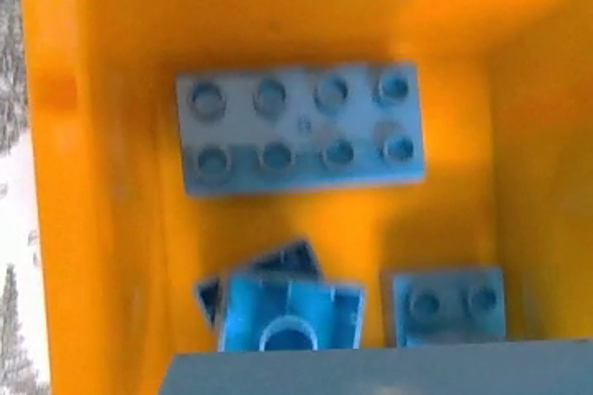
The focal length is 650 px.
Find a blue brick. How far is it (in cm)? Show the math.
Location: (273, 311)
Edge pixels: (222, 311), (362, 311)
Apparent size = 362 − 222 = 140 px
Physical size ≈ 3.2 cm
Depth = focal length × physical size ÷ apparent size = 650 × 3.2 ÷ 140 = 14.9 cm
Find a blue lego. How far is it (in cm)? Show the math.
Location: (294, 129)
Edge pixels: (181, 136), (420, 122)
Apparent size = √((420 − 181)² + (136 − 122)²) = 239 px
Physical size ≈ 6.1 cm
Depth = focal length × physical size ÷ apparent size = 650 × 6.1 ÷ 239 = 16.6 cm
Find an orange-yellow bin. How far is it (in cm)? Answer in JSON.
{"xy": [532, 14], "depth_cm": 15.4}
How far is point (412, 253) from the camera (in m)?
0.194
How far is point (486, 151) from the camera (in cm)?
19.5
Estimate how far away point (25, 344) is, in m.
0.177
